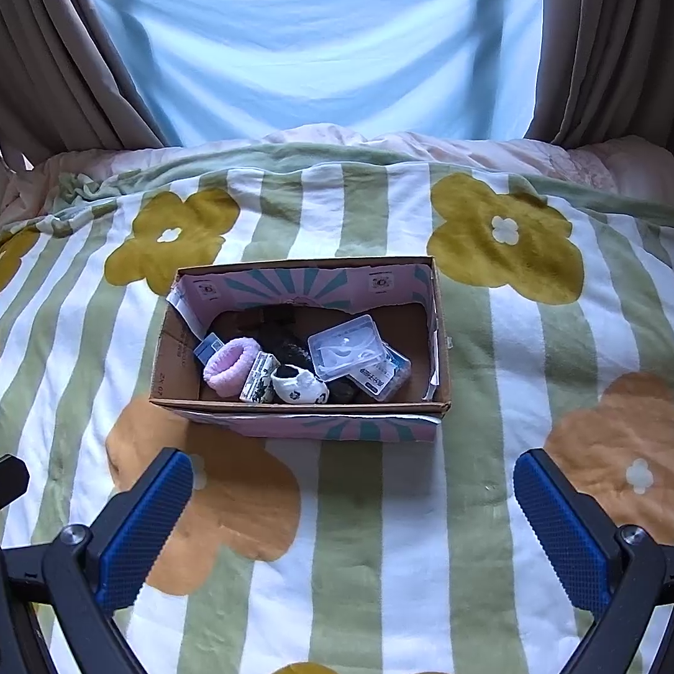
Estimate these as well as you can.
After spinning the image half a turn, is the pink scrunchie on the left-hand side?
1. yes
2. no
2
Starting from the centre of the picture, which direction leads toward the pink scrunchie, right or left?
1. right
2. left
2
